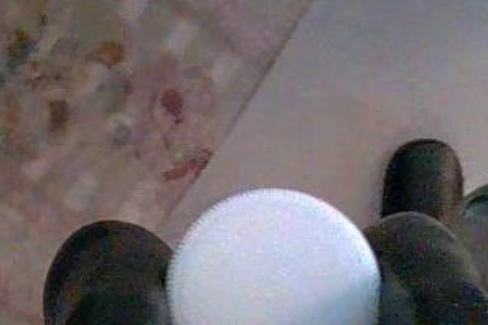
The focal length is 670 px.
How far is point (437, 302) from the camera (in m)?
0.074
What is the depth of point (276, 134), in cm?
62.7
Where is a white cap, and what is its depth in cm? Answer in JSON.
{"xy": [271, 294], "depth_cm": 8.3}
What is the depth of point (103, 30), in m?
0.628
